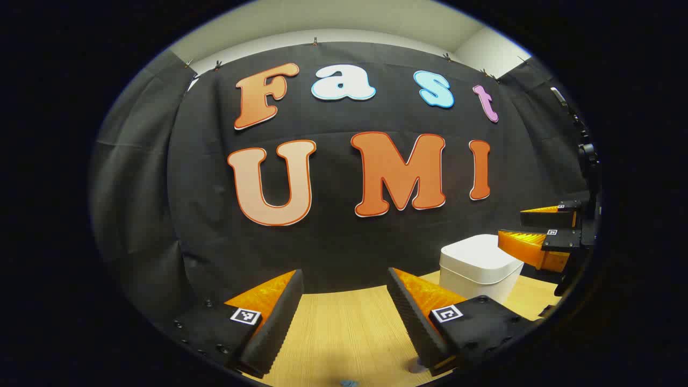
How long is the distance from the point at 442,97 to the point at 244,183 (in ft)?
2.91

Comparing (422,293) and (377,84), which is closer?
(422,293)

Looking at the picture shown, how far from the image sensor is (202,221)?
478mm

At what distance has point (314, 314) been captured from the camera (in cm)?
42.9

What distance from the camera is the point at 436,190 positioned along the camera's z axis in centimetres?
56.8

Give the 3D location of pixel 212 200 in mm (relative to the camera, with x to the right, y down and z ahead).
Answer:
(-485, 11, 500)

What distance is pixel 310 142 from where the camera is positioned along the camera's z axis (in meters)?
0.52

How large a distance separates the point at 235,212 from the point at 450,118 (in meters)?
0.95

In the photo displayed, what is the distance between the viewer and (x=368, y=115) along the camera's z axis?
1.726 ft

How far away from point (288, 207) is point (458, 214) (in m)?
0.65

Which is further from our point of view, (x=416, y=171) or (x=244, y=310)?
(x=416, y=171)

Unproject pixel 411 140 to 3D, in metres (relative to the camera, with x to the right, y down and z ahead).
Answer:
(0.240, -0.229, 0.544)

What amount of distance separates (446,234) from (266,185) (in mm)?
695

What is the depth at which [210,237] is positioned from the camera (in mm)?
499

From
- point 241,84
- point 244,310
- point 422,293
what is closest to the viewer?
point 244,310

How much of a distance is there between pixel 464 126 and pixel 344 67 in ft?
1.92

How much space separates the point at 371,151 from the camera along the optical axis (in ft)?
1.76

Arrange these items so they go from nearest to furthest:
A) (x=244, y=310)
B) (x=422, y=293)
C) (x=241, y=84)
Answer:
(x=244, y=310), (x=422, y=293), (x=241, y=84)

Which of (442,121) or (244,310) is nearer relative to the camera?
(244,310)

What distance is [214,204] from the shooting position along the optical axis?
1.658 feet

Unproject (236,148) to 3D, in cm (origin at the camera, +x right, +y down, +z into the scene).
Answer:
(-38.3, -19.8, 50.1)

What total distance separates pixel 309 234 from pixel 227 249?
35.4cm

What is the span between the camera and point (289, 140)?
513 millimetres
